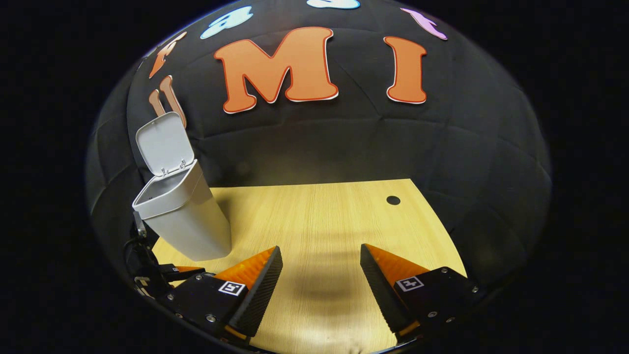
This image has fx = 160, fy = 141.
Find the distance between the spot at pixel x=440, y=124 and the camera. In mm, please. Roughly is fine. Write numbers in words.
four hundred twenty-five millimetres
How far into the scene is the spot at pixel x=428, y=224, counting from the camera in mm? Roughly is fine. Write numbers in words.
four hundred four millimetres
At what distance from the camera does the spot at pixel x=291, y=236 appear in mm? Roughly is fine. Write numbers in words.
four hundred thirty-seven millimetres
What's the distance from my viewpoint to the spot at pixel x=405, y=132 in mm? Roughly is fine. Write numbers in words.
four hundred sixty-seven millimetres
